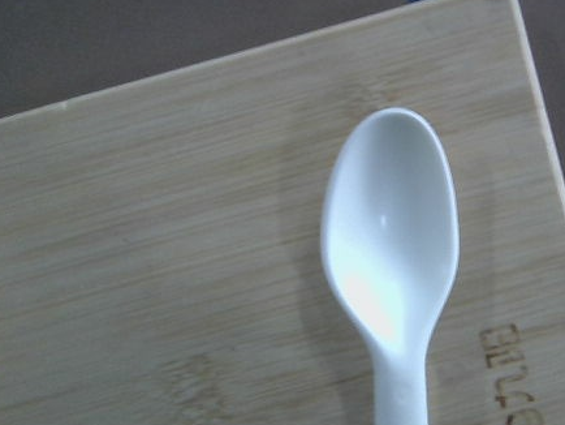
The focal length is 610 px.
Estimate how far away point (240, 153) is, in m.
0.161
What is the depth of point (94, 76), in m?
0.173
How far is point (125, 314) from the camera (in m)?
0.162
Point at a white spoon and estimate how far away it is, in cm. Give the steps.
Pixel: (389, 218)
Endpoints: (336, 297), (447, 297)
Size in the image = 447 - 336 = 111 px
True size ≈ 2.6 cm
Depth = focal length × true size / size in the image = 610 × 2.6 / 111 = 14.3 cm
